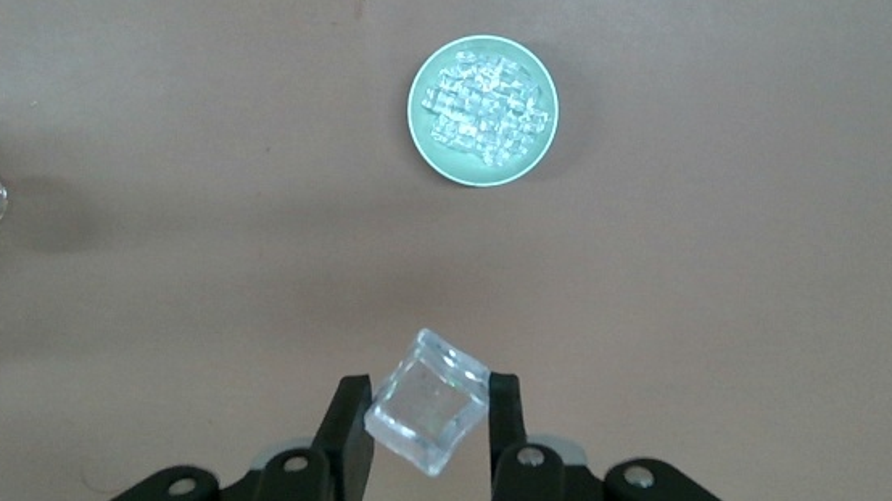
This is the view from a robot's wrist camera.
With a close-up lens at one fixed working distance, which of the pale green bowl at pixel x=459, y=166 or the ice at pixel x=435, y=397 would take more scanning to image completely?

the pale green bowl

If a lidar swept both from the same distance, which of the pale green bowl at pixel x=459, y=166 or the ice at pixel x=435, y=397 would it hit with more beams?

the pale green bowl

